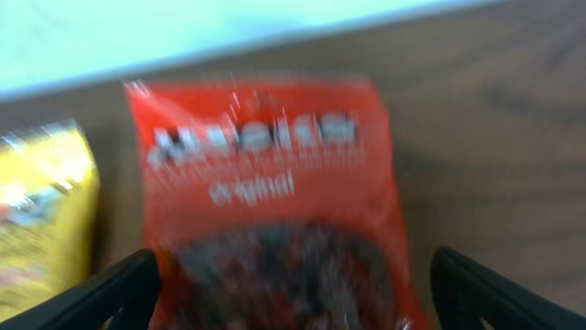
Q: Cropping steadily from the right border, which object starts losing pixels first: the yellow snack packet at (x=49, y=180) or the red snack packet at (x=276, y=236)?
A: the red snack packet
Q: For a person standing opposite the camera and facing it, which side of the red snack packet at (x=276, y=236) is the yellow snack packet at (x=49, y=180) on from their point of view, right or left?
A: right
